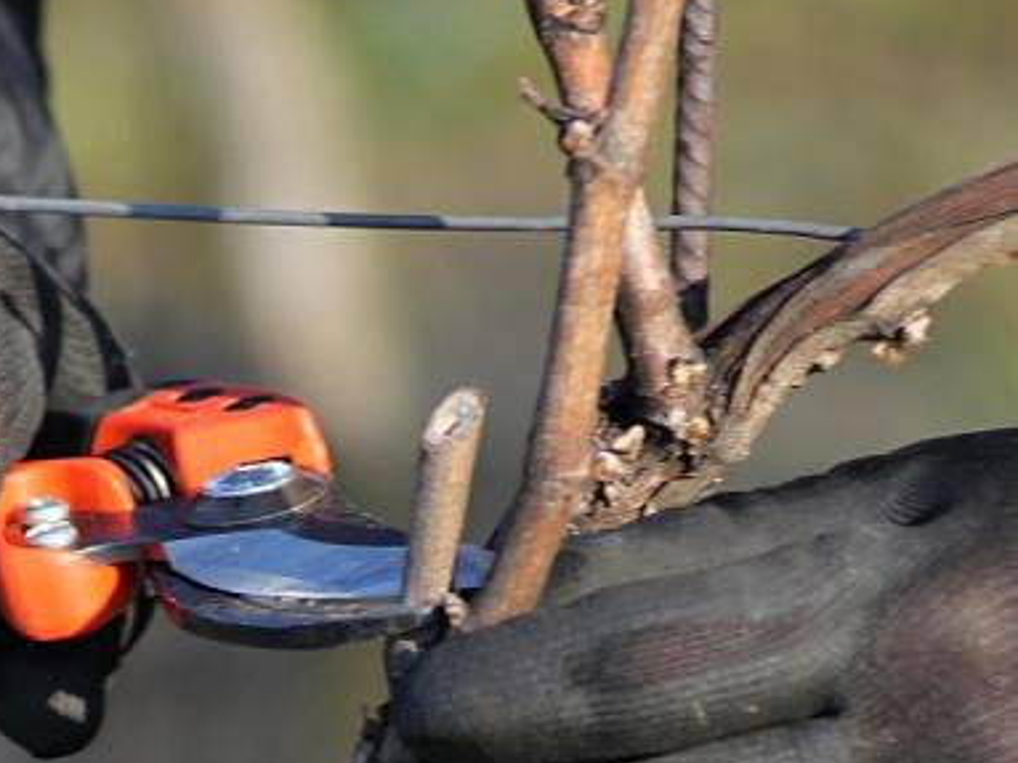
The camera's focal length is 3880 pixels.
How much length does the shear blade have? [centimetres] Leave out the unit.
6.0
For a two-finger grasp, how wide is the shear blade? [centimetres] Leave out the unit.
2.2
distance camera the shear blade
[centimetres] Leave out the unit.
69.4
